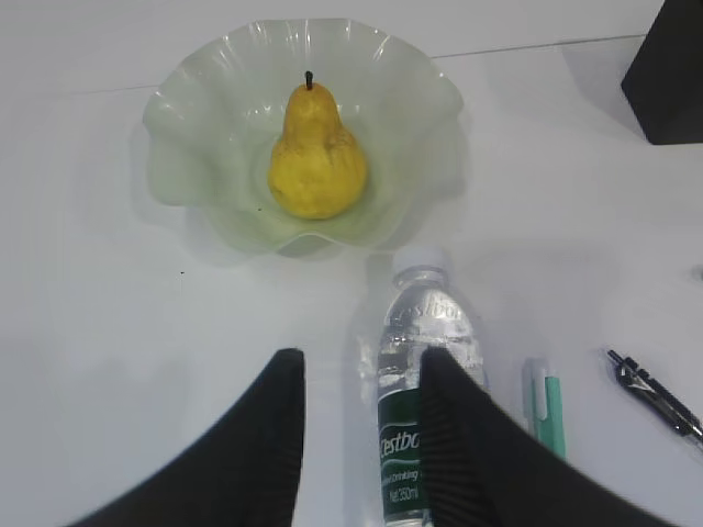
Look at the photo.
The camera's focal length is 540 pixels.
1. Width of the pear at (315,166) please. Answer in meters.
0.059
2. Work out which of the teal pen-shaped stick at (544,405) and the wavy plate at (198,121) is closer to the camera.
teal pen-shaped stick
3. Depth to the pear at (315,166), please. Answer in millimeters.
340
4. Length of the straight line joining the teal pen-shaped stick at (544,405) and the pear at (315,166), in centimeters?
19.6
